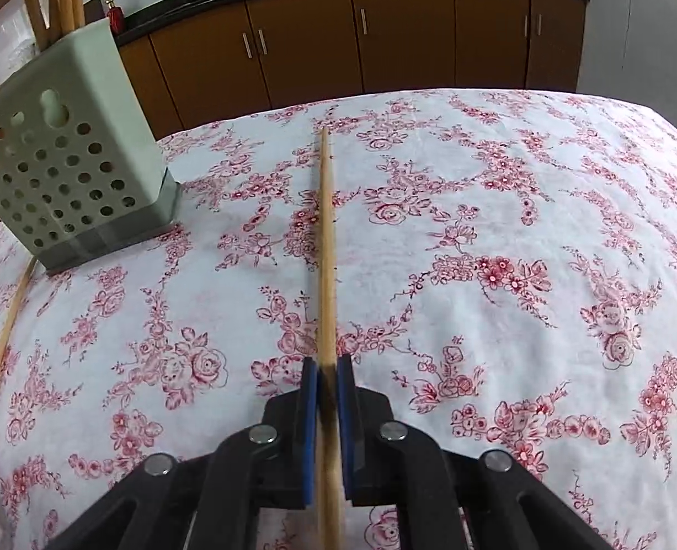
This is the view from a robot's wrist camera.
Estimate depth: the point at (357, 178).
It's about 20.6cm away.
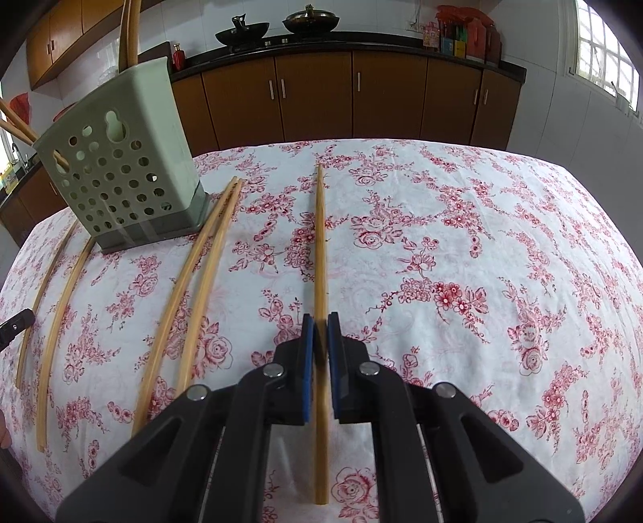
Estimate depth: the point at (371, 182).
It's about 21.6cm away.
